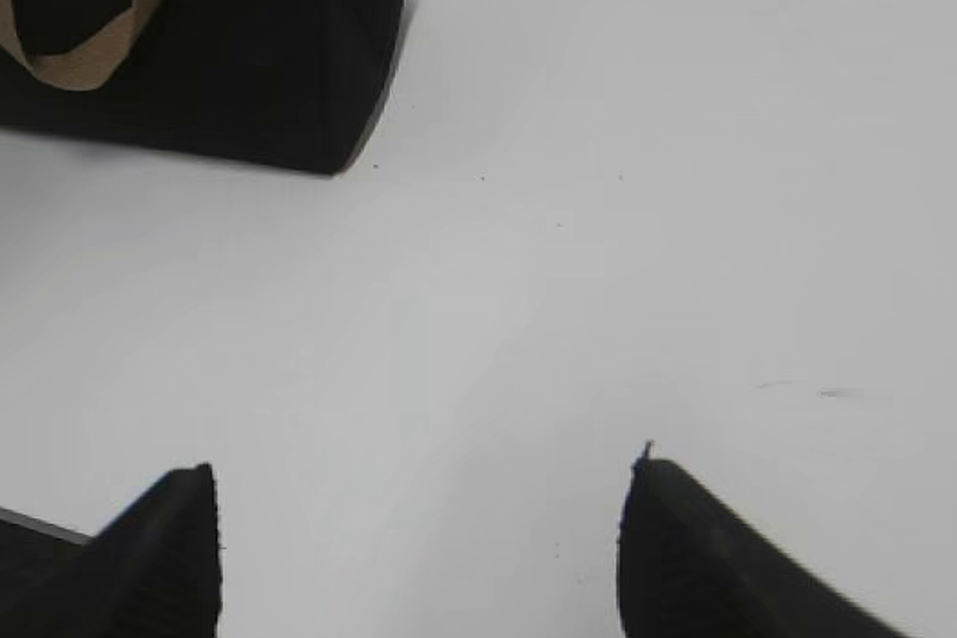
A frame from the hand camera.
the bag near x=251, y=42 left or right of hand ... left
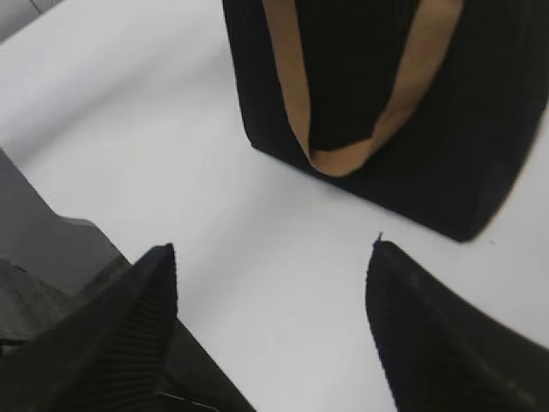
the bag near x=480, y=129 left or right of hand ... right
